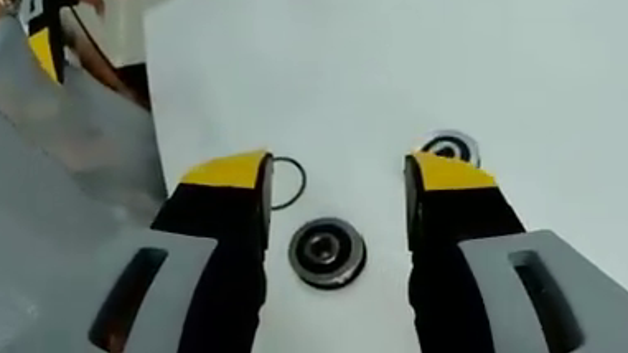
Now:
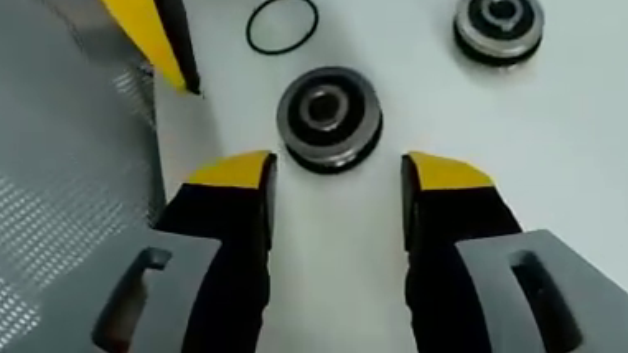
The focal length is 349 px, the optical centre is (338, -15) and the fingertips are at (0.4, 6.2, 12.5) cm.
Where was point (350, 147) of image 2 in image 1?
[345, 271]
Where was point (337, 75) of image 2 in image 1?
[328, 224]
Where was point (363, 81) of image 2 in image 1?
[348, 227]
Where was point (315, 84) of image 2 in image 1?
[313, 233]
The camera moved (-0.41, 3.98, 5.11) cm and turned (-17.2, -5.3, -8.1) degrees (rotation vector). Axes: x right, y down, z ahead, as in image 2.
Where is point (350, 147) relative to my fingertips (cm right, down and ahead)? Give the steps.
In image 1: (345, 271)
Lens distortion: too large to triangulate
Depth ≈ 11.7 cm
Right of the camera ≈ 0.4 cm
Down from the camera ≈ 5.9 cm
From the fingertips = (right, down, depth) − fingertips = (0.4, 5.9, 11.7) − (0.4, 6.2, 12.5) = (0.0, -0.3, -0.8) cm
Would closing now pinch that exact spot? yes
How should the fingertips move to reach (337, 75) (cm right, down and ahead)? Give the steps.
In image 1: (328, 224)
Lens distortion: too large to triangulate
Depth ≈ 13.9 cm
Right of the camera = (x − centre x) × depth ÷ focal length = (337 − 338) × 13.9 ÷ 349 = 0.0 cm
Down from the camera = (y − centre y) × depth ÷ focal length = (75 − (-15)) × 13.9 ÷ 349 = 3.6 cm
From the fingertips = (right, down, depth) − fingertips = (0.0, 3.6, 13.9) − (0.4, 6.2, 12.5) = (-0.4, -2.6, 1.4) cm
Would closing now pinch that exact spot? no
